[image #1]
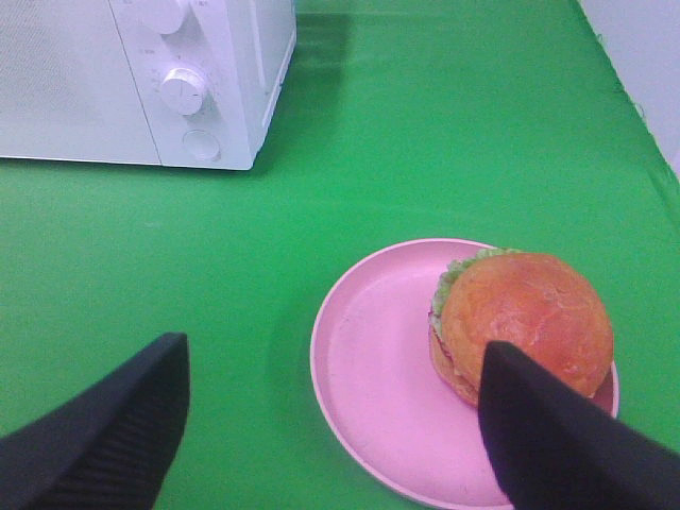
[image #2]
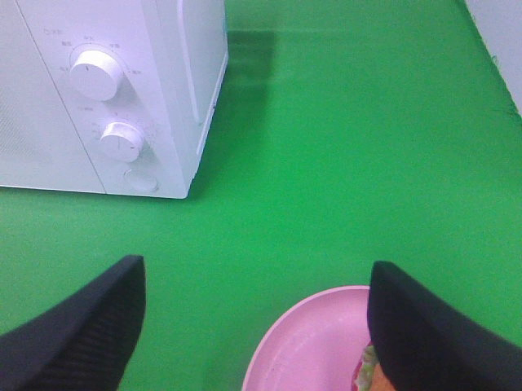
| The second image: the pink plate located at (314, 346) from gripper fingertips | 26.3 cm. |
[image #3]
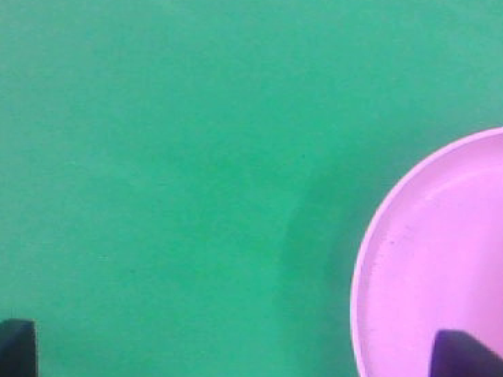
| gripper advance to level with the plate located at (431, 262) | 21.3 cm. |
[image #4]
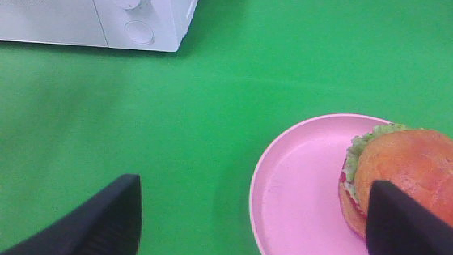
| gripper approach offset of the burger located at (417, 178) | 14.6 cm. |
